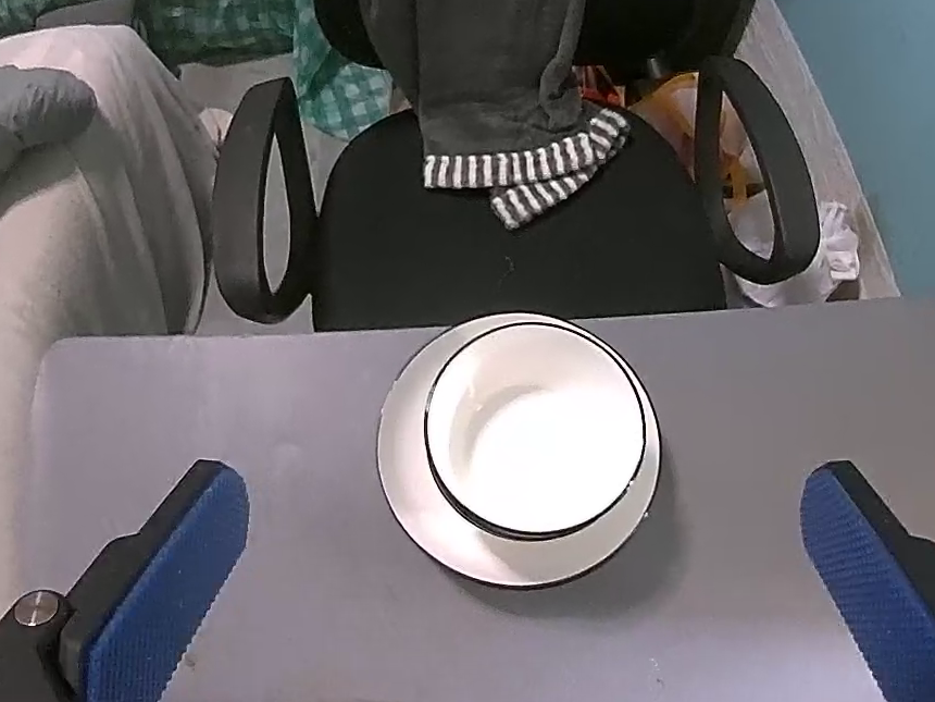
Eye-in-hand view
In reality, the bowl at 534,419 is 10.9 centimetres wide.
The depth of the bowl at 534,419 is 32.8 centimetres.
